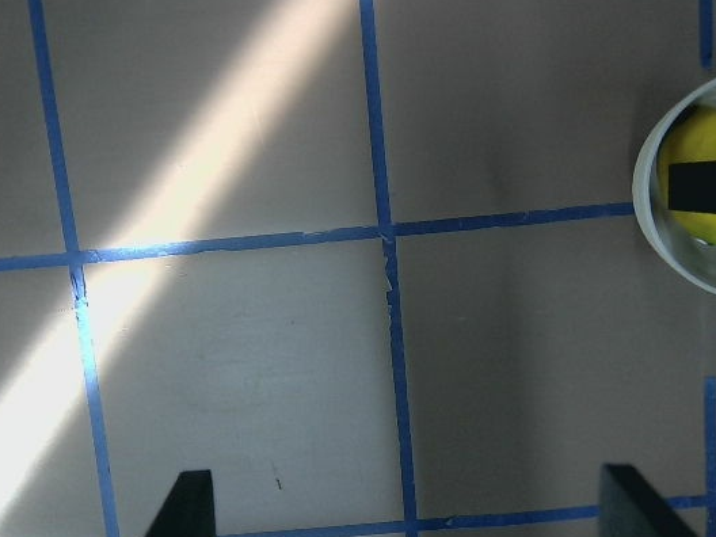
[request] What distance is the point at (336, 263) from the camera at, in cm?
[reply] 47.7 cm
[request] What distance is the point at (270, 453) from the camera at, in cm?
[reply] 50.0 cm
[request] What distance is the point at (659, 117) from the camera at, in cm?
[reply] 46.1 cm
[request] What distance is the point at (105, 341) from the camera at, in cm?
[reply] 48.6 cm
